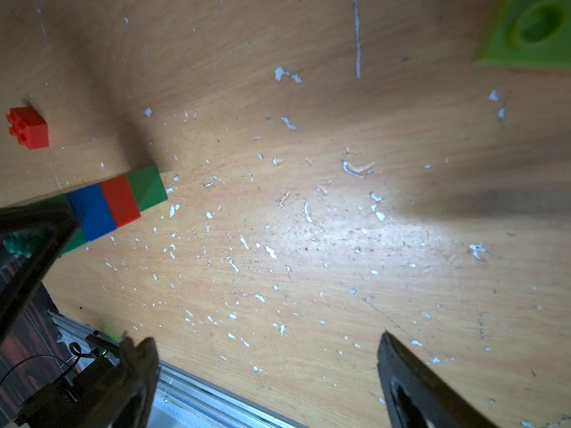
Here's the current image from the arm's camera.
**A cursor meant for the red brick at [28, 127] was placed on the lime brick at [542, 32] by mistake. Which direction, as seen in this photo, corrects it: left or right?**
left

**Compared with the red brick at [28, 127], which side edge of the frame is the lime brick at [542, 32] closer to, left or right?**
right

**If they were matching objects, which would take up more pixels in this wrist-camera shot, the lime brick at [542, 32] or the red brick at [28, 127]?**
the lime brick

